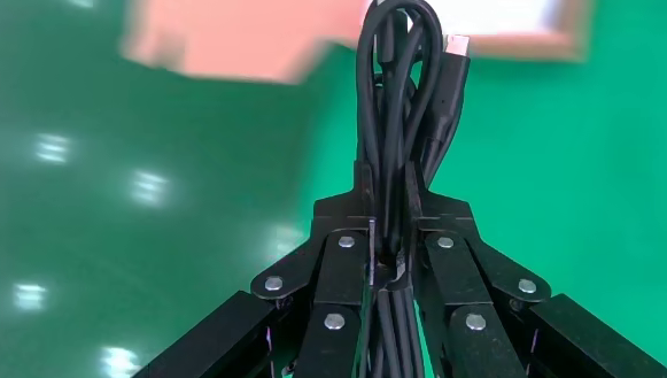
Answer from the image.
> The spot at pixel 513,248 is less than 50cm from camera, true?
Yes
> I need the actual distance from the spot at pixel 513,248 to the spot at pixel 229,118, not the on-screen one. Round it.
About 29cm.
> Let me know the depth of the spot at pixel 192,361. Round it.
I'd estimate 9cm.
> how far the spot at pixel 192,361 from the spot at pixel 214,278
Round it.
Around 42cm, point to point.
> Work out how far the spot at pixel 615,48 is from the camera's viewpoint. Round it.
About 31cm from the camera.
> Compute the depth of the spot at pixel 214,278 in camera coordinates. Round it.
It's about 50cm away.
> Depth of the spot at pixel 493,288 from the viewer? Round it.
The camera is 11cm from the spot at pixel 493,288.
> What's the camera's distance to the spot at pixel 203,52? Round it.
Looks like 44cm.
